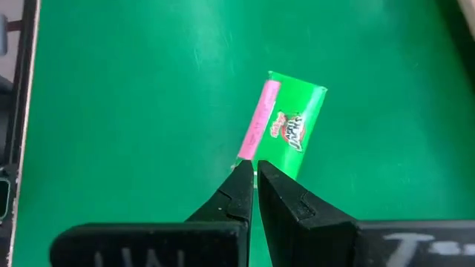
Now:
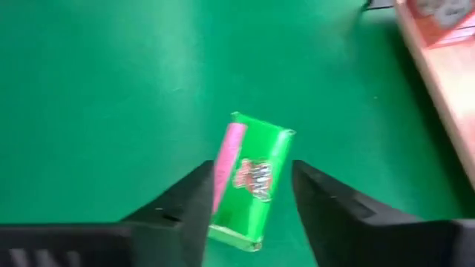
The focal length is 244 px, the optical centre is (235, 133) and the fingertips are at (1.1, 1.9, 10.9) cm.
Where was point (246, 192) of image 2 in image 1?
[282, 141]
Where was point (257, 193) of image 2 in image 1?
[293, 142]
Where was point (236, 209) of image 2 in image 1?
[272, 156]
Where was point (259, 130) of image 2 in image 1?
[293, 87]
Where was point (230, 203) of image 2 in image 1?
[266, 151]
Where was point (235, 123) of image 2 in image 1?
[271, 80]
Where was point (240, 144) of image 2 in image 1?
[275, 99]
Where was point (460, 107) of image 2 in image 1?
out of view
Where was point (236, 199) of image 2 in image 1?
[272, 148]
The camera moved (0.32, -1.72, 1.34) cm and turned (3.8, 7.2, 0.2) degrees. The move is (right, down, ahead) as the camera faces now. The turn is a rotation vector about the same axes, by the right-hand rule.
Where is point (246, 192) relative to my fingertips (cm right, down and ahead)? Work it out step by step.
Same point in image 1: (282, 141)
Lens distortion: small
Corrected for the turn = (282, 141) rotated by (-3.8, -7.2, -0.2) degrees = (251, 157)
Shift in y = 157 - 192 = -35 px
Pixels from centre = 157 - 133 = 24 px
Depth = (focal length × move down - pixels from centre × move ahead) / shift = (244 × (-1.72) - 24 × 1.34) / (-35) = (-419.68 - 32.16) / (-35) = -451.84 / (-35) = 12.9 cm
Right of the camera = (x - centre x) × depth / focal length = (246 - 235) × 12.9 / 244 = 0.6 cm
Down from the camera = (y - centre y) × depth / focal length = (192 - 133) × 12.9 / 244 = 3.1 cm
Offset = (right, down, depth) - fingertips = (0.6, 3.1, 12.9) - (1.1, 1.9, 10.9) = (-0.5, 1.2, 2.0) cm
If I closed now, would that point be between the fingertips? no
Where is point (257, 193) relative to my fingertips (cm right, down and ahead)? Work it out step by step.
Same point in image 1: (293, 142)
Lens distortion: small
Corrected for the turn = (293, 142) rotated by (-3.8, -7.2, -0.2) degrees = (262, 158)
Shift in y = 158 - 193 = -35 px
Pixels from centre = 158 - 133 = 25 px
Depth = (focal length × move down - pixels from centre × move ahead) / shift = (244 × (-1.72) - 25 × 1.34) / (-35) = (-419.68 - 33.5) / (-35) = -453.18 / (-35) = 12.9 cm
Right of the camera = (x - centre x) × depth / focal length = (257 - 235) × 12.9 / 244 = 1.2 cm
Down from the camera = (y - centre y) × depth / focal length = (193 - 133) × 12.9 / 244 = 3.2 cm
Offset = (right, down, depth) - fingertips = (1.2, 3.2, 12.9) - (1.1, 1.9, 10.9) = (0.1, 1.3, 2.0) cm
If I closed now, would that point be between the fingertips? no
